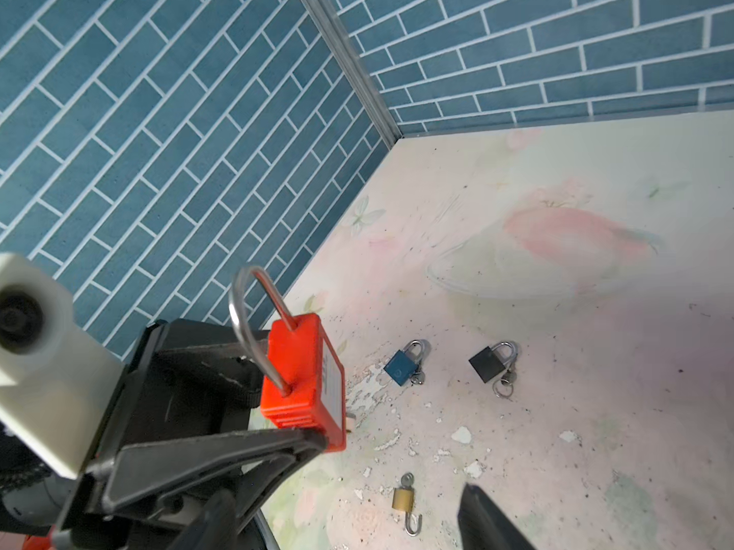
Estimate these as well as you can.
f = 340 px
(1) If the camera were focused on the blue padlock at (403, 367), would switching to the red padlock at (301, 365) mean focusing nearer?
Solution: yes
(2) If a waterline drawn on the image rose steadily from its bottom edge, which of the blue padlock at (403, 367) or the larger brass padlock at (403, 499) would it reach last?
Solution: the blue padlock
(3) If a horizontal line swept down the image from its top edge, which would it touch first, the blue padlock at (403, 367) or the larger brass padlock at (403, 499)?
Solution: the blue padlock
